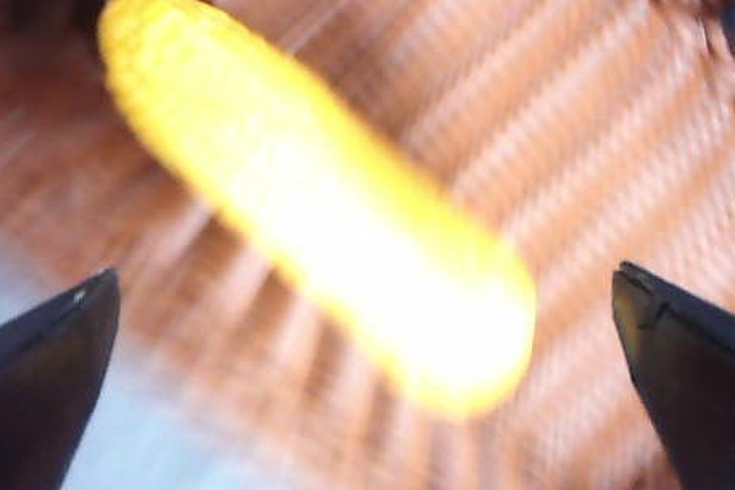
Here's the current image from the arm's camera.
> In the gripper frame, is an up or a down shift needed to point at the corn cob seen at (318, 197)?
It's down in the gripper's frame.
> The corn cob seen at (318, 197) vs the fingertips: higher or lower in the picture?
In the picture, the corn cob seen at (318, 197) appears higher than the fingertips.
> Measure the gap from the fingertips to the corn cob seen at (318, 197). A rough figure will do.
I'd put it at 9 cm.
